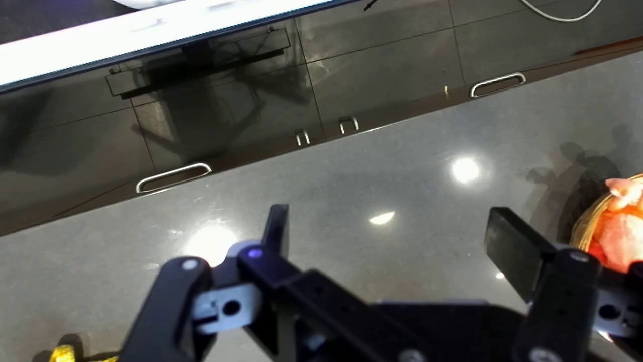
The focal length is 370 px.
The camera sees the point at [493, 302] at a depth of 51.0 cm.
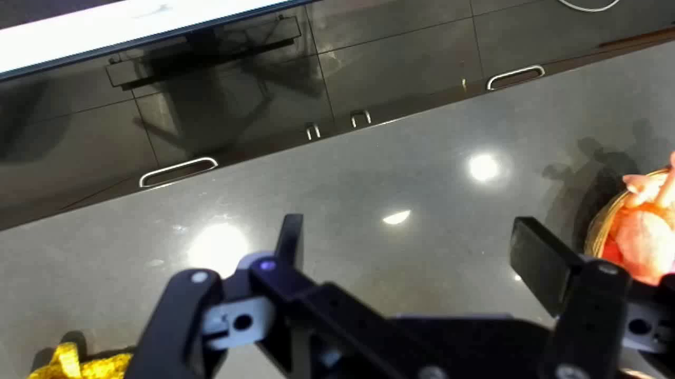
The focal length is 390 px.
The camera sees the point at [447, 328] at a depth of 9.2 cm.
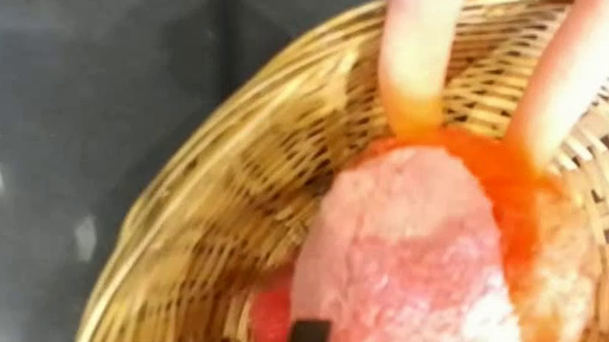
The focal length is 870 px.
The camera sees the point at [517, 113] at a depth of 22.2 cm.
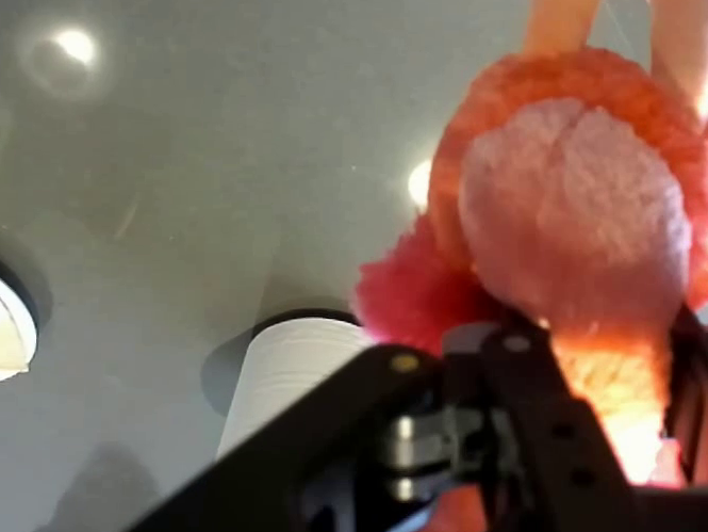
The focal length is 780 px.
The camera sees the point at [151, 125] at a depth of 61.5 cm.
